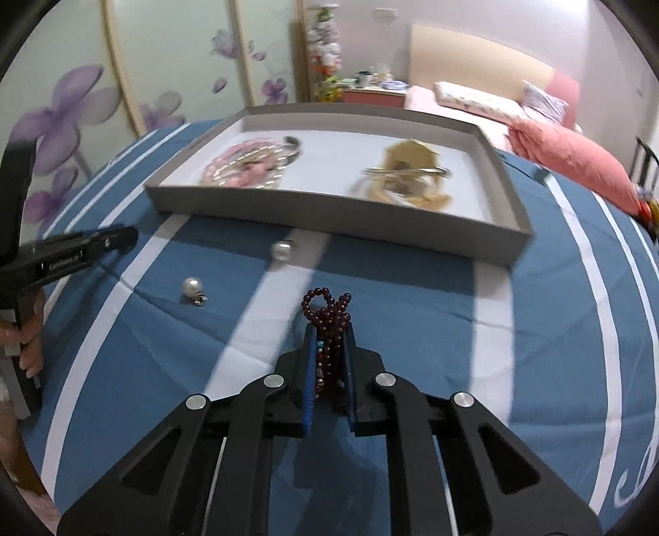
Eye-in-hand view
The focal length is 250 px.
**Question:** What's the distance from my viewpoint to the point at 380,467?
**Answer:** 8.6 centimeters

**Question:** Quick one: the point at 374,110 or the point at 382,313, which is farther out from the camera?
**Answer:** the point at 374,110

**Question:** What's the distance to the point at 193,103 from the camera position?
**Answer:** 91.0 centimeters

**Question:** What's the z-distance of the point at 143,363 from the camera?
**Answer:** 11.9 centimeters

**Question:** Looking at this photo, what's the depth of the point at 431,335?
**Answer:** 12.5 centimeters

**Question:** What depth would a depth sensor at the camera report for the point at 463,363?
**Answer:** 11.3 centimeters

